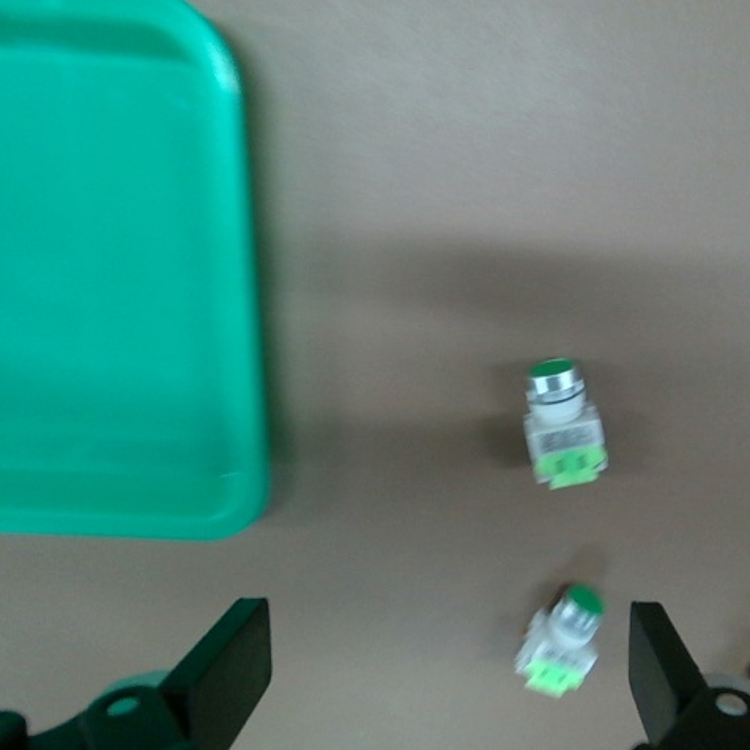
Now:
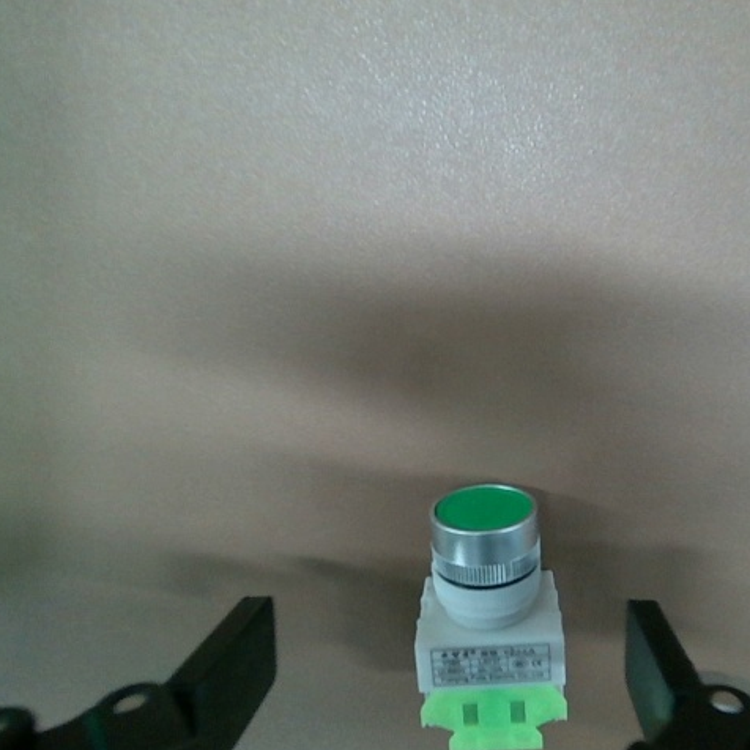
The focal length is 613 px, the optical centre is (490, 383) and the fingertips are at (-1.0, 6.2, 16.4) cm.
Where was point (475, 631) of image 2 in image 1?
[555, 425]
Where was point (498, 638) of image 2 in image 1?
[567, 426]
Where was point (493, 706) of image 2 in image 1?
[570, 460]
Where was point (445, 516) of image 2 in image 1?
[534, 373]
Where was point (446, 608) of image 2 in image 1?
[540, 417]
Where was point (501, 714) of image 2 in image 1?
[574, 464]
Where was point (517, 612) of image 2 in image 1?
[574, 412]
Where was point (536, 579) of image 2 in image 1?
[581, 397]
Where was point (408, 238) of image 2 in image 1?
[517, 235]
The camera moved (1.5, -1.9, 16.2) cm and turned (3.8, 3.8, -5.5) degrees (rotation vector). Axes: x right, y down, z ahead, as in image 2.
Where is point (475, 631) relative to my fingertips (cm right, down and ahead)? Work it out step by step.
Same point in image 1: (555, 425)
Lens distortion: small
With the camera's turn undone = (555, 425) rotated by (-3.8, -3.8, 5.5) degrees = (508, 470)
Disparity in y = 470 - 631 = -161 px
Pixels from centre = 470 - 383 = 87 px
Depth = (focal length * move down - pixels from centre * move ahead) / disparity = (613 * (-1.9) - 87 * 16.2) / (-161) = (-1164.7 - 1409.4) / (-161) = -2574.1 / (-161) = 16.0 cm
Right of the camera = (x - centre x) * depth / focal length = (475 - 490) * 16.0 / 613 = -0.4 cm
Down from the camera = (y - centre y) * depth / focal length = (631 - 383) * 16.0 / 613 = 6.5 cm
Offset = (right, down, depth) - fingertips = (-0.4, 6.5, 16.0) - (-1.0, 6.2, 16.4) = (0.6, 0.3, -0.4) cm
Would the fingertips close on that exact spot? yes
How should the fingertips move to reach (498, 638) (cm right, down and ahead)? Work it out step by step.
Same point in image 1: (567, 426)
Lens distortion: small
With the camera's turn undone = (567, 426) rotated by (-3.8, -3.8, 5.5) degrees = (520, 472)
Disparity in y = 472 - 638 = -166 px
Pixels from centre = 472 - 383 = 89 px
Depth = (focal length * move down - pixels from centre * move ahead) / disparity = (613 * (-1.9) - 89 * 16.2) / (-166) = (-1164.7 - 1441.8) / (-166) = -2606.5 / (-166) = 15.7 cm
Right of the camera = (x - centre x) * depth / focal length = (498 - 490) * 15.7 / 613 = 0.2 cm
Down from the camera = (y - centre y) * depth / focal length = (638 - 383) * 15.7 / 613 = 6.5 cm
Offset = (right, down, depth) - fingertips = (0.2, 6.5, 15.7) - (-1.0, 6.2, 16.4) = (1.2, 0.3, -0.7) cm
Would the fingertips close on that exact spot? yes
